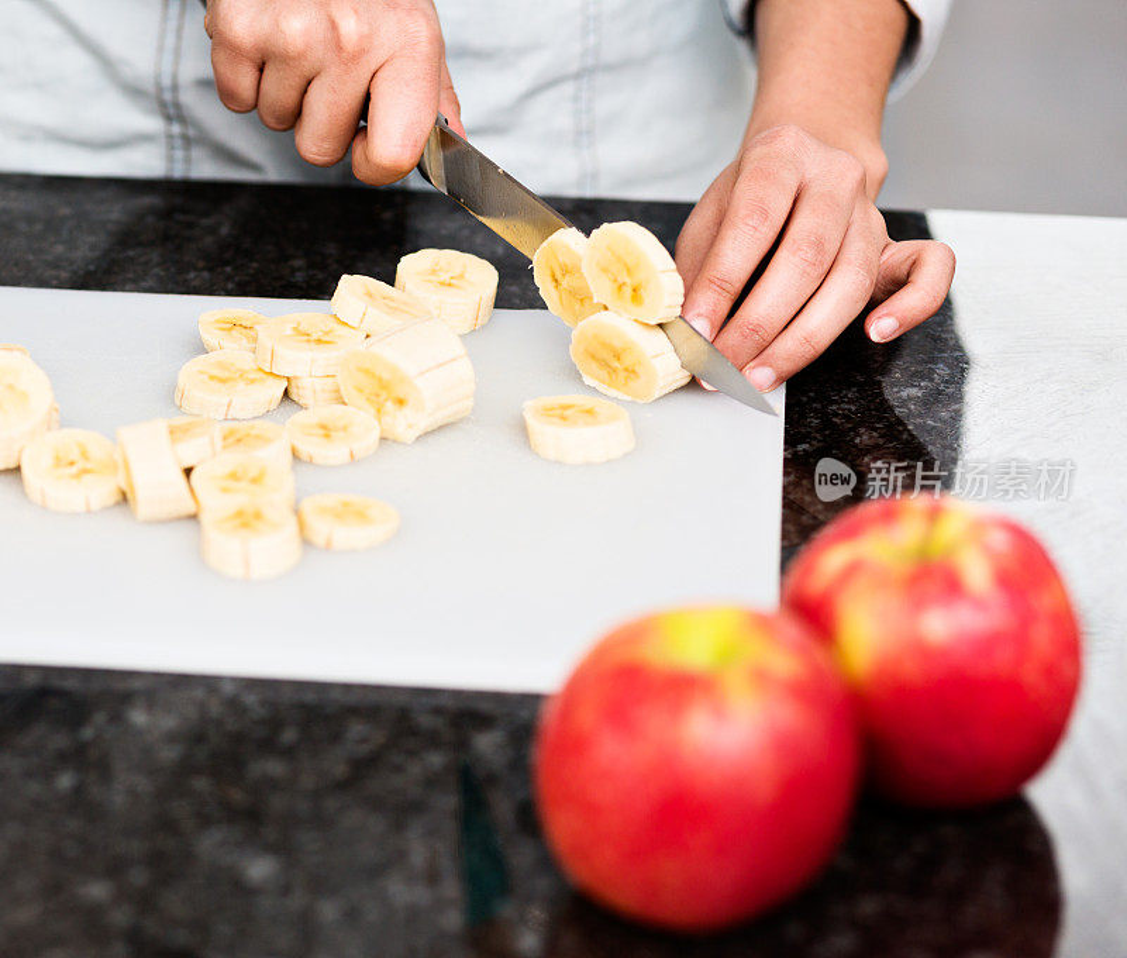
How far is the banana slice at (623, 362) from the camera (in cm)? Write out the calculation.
Edge pixels: (571, 359), (678, 359)
Real span ≈ 3.4 cm
Apparent span = 678 - 571 = 107 px
Focal length ≈ 3370 px
Distance from the camera = focal length × real span / apparent span = 3370 × 3.4 / 107 = 107.1 cm
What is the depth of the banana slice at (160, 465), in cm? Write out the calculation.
Edge pixels: (142, 422), (167, 521)
Real span ≈ 3.0 cm
Apparent span = √((167 - 142)² + (521 - 422)²) = 102 px
Distance from the camera = focal length × real span / apparent span = 3370 × 3.0 / 102 = 99.1 cm
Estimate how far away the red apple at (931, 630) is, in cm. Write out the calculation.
Edge pixels: (867, 501), (1015, 793)
Real span ≈ 8.5 cm
Apparent span = √((1015 - 867)² + (793 - 501)²) = 327 px
Distance from the camera = focal length × real span / apparent span = 3370 × 8.5 / 327 = 87.6 cm
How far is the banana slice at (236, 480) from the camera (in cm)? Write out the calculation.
Edge pixels: (190, 485), (293, 477)
Real span ≈ 3.1 cm
Apparent span = √((293 - 190)² + (485 - 477)²) = 103 px
Distance from the camera = focal length × real span / apparent span = 3370 × 3.1 / 103 = 101.4 cm
